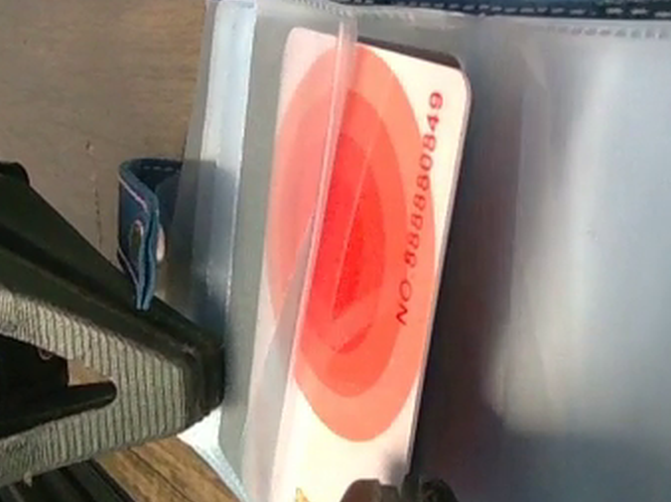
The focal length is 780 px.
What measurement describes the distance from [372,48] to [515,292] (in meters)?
0.036

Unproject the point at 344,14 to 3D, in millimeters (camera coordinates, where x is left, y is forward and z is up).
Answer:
(-1, 110, 33)

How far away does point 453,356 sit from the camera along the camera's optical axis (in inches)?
4.04

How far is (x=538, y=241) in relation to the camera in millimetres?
89

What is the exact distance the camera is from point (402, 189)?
9.6 cm

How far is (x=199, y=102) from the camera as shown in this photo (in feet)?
0.528

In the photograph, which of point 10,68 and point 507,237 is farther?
point 10,68

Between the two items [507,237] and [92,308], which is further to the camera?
[92,308]

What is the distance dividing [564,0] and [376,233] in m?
0.038

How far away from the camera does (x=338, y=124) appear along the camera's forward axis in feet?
0.358

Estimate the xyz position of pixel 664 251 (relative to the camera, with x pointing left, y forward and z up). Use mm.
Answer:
(-33, 75, 0)

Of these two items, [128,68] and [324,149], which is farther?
[128,68]

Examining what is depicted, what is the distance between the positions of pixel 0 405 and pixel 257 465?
7.0 cm

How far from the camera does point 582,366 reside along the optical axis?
0.084m

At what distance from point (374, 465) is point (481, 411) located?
0.055 ft

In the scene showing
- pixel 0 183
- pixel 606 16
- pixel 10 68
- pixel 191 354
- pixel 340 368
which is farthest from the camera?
pixel 10 68

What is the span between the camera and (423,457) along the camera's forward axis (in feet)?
0.355

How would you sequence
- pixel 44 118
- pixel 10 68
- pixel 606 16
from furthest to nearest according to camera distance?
pixel 10 68
pixel 44 118
pixel 606 16

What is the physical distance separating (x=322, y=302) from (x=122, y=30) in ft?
0.442

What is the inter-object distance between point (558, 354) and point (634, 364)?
0.40 inches

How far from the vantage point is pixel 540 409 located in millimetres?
90

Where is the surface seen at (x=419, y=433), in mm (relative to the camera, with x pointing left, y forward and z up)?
(-12, 109, -26)

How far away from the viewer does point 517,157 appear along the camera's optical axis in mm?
91
